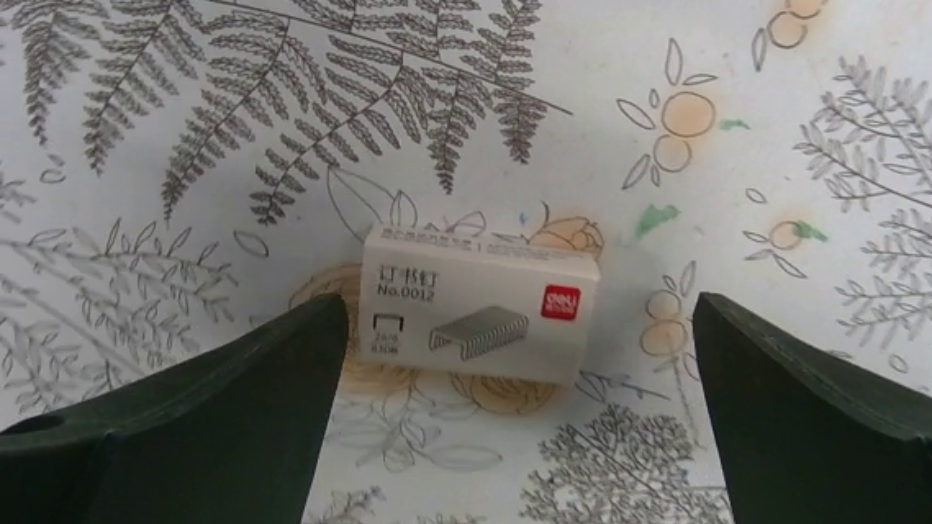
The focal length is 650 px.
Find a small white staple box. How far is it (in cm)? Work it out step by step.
Location: (480, 307)
Opposite edges: (361, 290), (588, 321)
Span in pixels = √((588 − 361)² + (321 − 290)²) = 229 px
True span ≈ 5.3 cm
Distance = focal length × true span ÷ span in pixels = 650 × 5.3 ÷ 229 = 15.0 cm
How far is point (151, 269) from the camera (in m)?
0.157
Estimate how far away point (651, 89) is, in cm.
15.1
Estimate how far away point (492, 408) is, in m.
0.179
